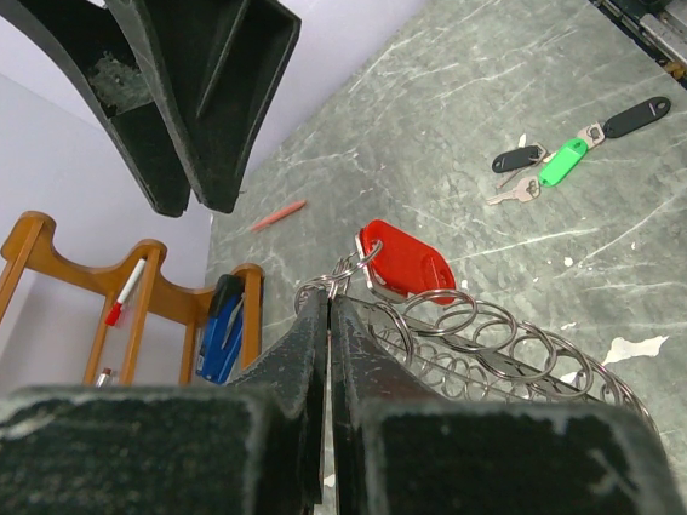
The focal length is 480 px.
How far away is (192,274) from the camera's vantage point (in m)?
0.889

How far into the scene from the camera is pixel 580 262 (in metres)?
0.366

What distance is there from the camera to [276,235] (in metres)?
0.742

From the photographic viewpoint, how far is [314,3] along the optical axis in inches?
29.25

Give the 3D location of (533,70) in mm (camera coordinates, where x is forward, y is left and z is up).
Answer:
(487, -197, 193)

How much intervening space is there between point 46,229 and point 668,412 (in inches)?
26.13

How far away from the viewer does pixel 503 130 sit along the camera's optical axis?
1.584ft

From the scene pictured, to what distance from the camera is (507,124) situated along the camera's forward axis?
1.586ft

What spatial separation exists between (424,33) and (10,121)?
0.667 metres

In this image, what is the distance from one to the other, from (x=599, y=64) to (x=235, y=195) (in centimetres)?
39.8

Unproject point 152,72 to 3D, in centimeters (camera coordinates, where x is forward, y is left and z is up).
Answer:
(15.8, 6.5, 6.3)

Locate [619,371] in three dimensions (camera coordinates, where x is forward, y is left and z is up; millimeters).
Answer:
(317, -184, -76)

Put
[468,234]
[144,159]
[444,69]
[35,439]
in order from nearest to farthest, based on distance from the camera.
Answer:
[35,439] < [144,159] < [468,234] < [444,69]

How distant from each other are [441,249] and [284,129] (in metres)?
0.542

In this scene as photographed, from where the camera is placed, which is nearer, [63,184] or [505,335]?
[505,335]

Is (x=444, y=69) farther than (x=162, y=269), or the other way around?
(x=162, y=269)

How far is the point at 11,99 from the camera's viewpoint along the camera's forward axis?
0.767 metres

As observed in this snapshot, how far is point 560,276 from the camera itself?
37.4 cm

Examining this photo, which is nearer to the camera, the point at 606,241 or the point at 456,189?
the point at 606,241

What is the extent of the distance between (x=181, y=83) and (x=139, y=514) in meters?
0.165

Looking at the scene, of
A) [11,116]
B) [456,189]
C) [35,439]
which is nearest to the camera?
[35,439]

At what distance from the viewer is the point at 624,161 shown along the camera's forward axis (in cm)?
37.5

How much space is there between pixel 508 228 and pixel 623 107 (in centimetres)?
13.6
